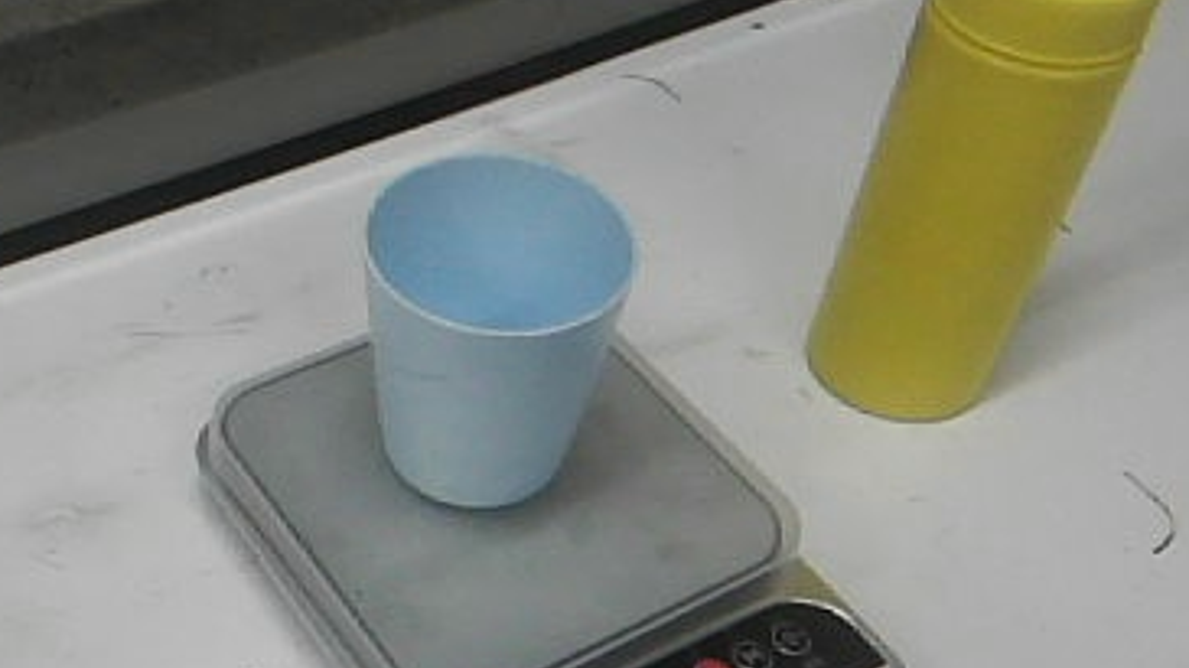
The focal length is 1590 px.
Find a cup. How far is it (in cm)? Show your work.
Position in the image: (503, 259)
Edges: (500, 154), (500, 506)
Size in the image = 506 - 154 = 352 px
Actual size ~ 10.1 cm
Depth = focal length * actual size / size in the image = 1590 * 10.1 / 352 = 45.6 cm
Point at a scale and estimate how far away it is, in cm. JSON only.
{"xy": [597, 663], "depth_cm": 45.2}
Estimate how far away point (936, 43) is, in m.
0.47
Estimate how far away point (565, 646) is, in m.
0.45
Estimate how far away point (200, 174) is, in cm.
63.3
